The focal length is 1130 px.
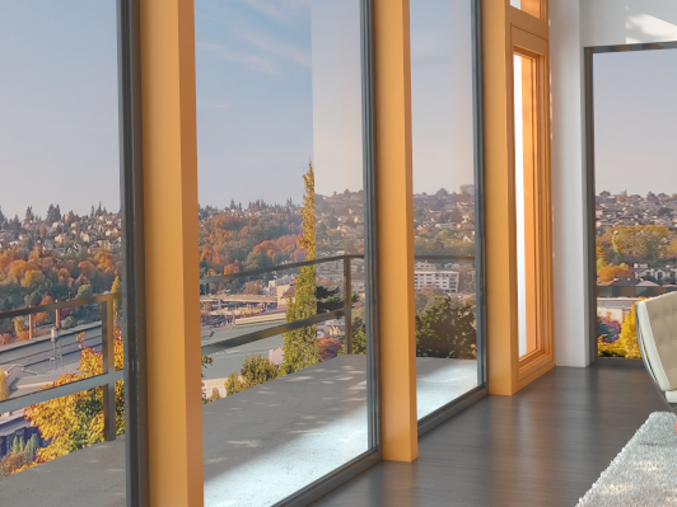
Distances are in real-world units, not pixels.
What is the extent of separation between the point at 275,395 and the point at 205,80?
4.91 feet

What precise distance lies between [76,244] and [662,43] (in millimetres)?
6221

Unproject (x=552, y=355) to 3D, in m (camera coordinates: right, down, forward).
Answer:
(1.71, 0.81, 9.05)

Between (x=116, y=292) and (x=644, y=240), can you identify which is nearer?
(x=116, y=292)

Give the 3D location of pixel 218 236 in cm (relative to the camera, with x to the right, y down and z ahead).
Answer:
(-50, -7, 470)

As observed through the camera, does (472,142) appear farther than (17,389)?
Yes

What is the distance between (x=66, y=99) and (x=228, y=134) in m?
1.07

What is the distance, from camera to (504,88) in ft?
25.6

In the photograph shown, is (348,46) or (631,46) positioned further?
(631,46)

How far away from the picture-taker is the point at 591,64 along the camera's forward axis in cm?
902

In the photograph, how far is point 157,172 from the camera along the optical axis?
13.5 feet

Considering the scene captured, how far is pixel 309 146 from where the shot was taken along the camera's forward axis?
17.9 ft

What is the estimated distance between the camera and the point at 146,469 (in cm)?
421

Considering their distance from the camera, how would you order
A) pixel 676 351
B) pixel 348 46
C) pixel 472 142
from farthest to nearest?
pixel 472 142
pixel 676 351
pixel 348 46

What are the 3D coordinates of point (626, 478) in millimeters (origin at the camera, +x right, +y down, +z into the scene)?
(1423, 1109, 5612)

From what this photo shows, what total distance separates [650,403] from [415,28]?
2986 mm

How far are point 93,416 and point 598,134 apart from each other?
20.0 feet

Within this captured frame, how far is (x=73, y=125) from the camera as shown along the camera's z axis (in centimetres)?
382

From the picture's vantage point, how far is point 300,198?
5382mm

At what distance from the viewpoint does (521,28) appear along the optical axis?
26.8 ft

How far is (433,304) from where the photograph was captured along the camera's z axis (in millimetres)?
7062

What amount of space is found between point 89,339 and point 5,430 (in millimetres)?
481

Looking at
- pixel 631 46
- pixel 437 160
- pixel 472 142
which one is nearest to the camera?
pixel 437 160
